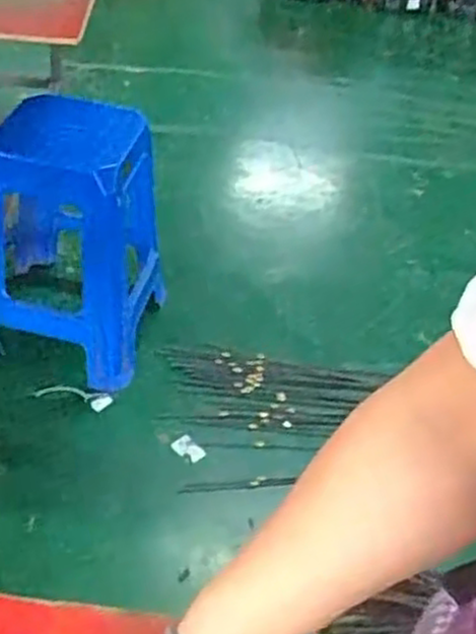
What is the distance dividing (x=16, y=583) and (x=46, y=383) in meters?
0.474

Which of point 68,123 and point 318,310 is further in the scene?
point 318,310

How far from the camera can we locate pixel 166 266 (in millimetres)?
2202

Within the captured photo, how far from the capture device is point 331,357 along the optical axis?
1.988 meters

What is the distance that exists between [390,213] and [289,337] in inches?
28.59

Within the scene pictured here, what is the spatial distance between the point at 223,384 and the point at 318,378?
0.236 metres

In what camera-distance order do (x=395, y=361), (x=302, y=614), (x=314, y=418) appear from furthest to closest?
(x=395, y=361)
(x=314, y=418)
(x=302, y=614)

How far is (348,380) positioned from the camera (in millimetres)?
1934

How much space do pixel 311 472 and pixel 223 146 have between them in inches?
98.67

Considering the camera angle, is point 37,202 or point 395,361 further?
point 395,361

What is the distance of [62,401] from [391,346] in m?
0.845

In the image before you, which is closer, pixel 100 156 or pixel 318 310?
pixel 100 156

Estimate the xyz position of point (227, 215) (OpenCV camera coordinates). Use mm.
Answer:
(-33, -325, 2461)

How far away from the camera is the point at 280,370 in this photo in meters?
1.934

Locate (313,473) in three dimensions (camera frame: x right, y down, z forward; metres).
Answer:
(0.043, 0.090, 0.464)

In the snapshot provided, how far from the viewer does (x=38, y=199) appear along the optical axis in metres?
1.670

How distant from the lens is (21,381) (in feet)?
5.843

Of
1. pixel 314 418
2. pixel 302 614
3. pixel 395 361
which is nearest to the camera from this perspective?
pixel 302 614

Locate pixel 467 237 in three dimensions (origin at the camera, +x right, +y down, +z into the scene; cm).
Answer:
(69.3, -24.4, 240.7)

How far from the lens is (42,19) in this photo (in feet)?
5.114

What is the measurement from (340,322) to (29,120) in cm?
97.0

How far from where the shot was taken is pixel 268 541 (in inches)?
18.51

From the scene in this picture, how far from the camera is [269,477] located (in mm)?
1705
